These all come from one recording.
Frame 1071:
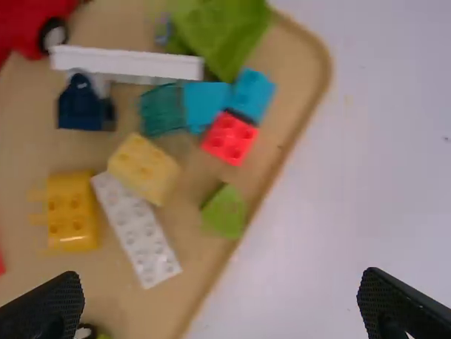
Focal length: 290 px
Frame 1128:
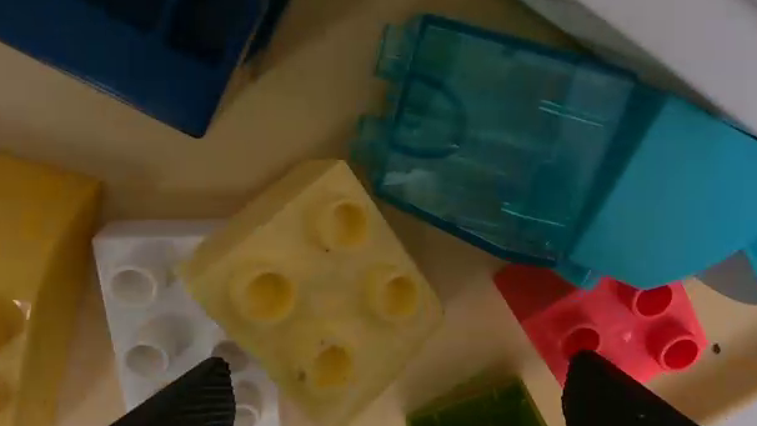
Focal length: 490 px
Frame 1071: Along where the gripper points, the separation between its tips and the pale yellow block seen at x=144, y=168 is 12.5cm.
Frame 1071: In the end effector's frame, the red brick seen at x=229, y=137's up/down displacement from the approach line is 0.7cm up.
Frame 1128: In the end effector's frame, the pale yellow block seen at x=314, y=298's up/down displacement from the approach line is 1.9cm up.
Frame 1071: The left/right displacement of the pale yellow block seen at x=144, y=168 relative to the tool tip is 5.7cm left.
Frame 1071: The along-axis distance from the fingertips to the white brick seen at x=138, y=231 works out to 11.6cm.
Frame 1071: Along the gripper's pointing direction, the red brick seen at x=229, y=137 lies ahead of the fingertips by 13.5cm.
